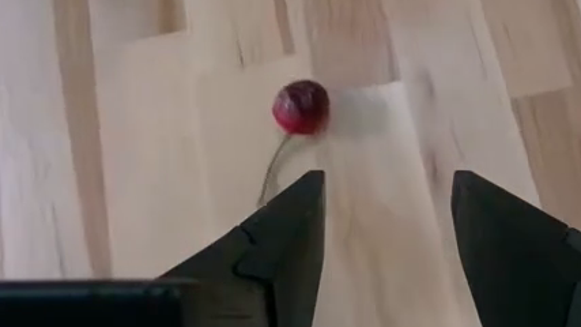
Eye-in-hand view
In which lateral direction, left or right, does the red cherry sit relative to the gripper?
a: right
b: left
b
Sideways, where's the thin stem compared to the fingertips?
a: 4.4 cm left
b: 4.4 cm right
a
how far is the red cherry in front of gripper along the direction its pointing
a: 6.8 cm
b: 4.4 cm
a
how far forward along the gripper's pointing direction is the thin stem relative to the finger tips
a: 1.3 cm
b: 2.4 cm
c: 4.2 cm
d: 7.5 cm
d
